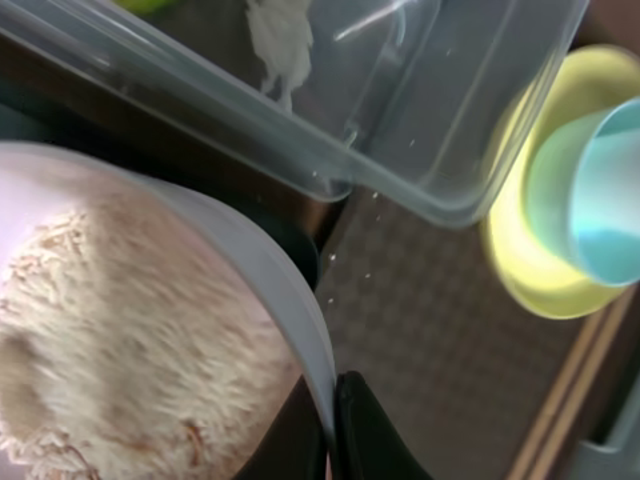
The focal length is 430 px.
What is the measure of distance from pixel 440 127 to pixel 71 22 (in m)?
0.15

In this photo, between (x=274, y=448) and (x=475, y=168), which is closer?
(x=274, y=448)

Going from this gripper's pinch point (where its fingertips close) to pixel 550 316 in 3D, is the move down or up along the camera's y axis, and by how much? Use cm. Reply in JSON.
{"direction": "down", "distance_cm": 2.1}

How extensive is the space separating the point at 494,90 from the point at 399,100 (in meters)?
0.06

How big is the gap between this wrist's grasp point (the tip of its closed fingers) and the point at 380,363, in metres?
0.19

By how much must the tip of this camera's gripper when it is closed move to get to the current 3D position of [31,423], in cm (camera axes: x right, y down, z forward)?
(-7.6, 1.4, 1.8)

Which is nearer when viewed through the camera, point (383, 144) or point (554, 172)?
point (383, 144)

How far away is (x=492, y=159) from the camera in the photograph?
0.507ft

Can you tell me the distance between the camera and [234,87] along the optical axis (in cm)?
11.3

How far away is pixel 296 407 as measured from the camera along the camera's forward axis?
0.07 m

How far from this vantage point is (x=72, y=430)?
0.11 m

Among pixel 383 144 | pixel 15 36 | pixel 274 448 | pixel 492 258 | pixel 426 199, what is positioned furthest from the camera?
pixel 492 258

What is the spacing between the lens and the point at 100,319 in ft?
0.36

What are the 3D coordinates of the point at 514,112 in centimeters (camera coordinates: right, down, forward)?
(7.1, -4.7, 15.7)

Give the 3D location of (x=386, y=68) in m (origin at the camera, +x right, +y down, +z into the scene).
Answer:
(0.036, -0.093, 0.234)

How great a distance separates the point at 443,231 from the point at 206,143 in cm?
15.6

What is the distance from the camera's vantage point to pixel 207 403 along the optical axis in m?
0.11

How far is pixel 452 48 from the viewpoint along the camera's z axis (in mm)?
201

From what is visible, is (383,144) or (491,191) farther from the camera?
(383,144)

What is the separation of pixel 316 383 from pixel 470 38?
178 millimetres

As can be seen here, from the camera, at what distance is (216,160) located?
207 millimetres

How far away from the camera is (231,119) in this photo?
7.87 inches

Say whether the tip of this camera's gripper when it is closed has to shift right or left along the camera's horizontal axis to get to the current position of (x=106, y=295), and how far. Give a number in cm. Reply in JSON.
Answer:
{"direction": "left", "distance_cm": 5.5}

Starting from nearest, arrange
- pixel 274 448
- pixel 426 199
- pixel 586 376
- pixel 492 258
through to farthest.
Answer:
1. pixel 274 448
2. pixel 426 199
3. pixel 492 258
4. pixel 586 376

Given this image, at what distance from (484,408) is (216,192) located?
253 millimetres

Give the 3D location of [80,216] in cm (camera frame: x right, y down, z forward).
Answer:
(-5.8, -0.6, 10.6)

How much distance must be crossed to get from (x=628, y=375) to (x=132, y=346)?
0.40 metres
